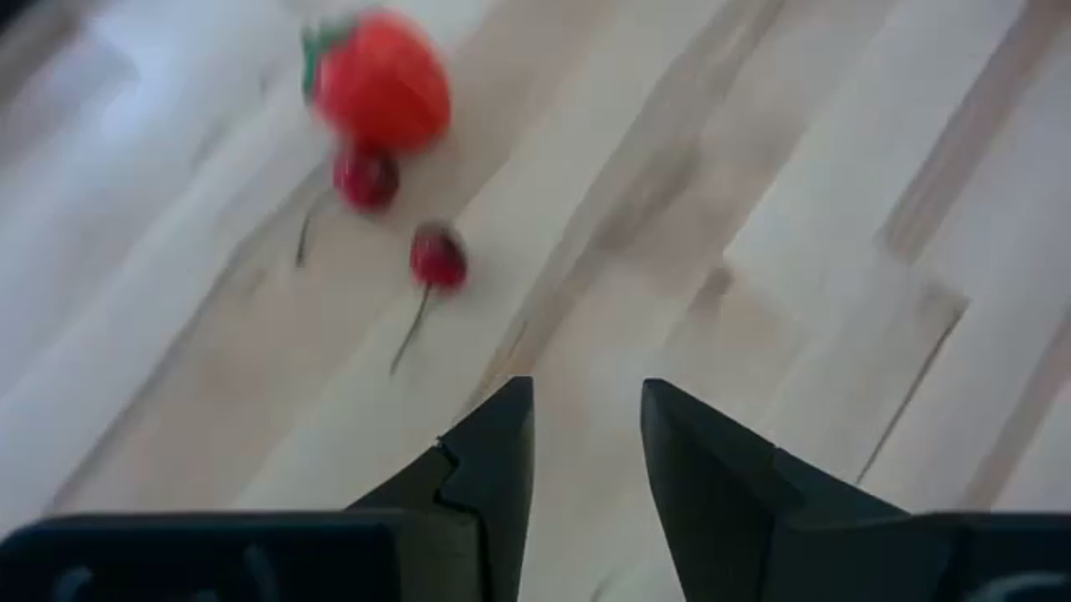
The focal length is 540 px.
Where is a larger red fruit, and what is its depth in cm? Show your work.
Position in the image: (380, 92)
Opposite edges: (341, 134), (431, 44)
Span in the image = sqrt((431 - 341)^2 + (134 - 44)^2) = 127 px
Actual span: about 4.4 cm
Distance = focal length * actual span / span in the image = 540 * 4.4 / 127 = 18.7 cm
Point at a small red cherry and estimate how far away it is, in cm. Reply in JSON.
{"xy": [437, 258], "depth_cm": 19.0}
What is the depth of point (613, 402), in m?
0.20
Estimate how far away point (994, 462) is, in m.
0.20
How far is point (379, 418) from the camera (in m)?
0.19
